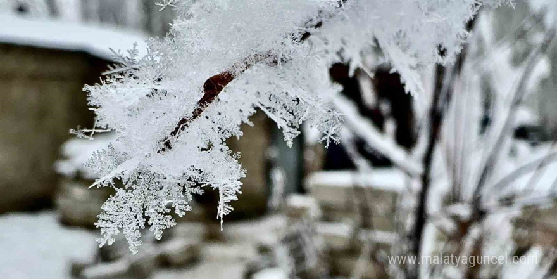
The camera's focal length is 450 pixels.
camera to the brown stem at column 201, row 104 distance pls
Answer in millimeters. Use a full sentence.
The distance between the lens and the brown stem at column 201, row 104 is 148 mm.
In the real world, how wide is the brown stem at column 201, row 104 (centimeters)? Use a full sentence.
To fit around the brown stem at column 201, row 104, the fingers should spread 0.3 cm.
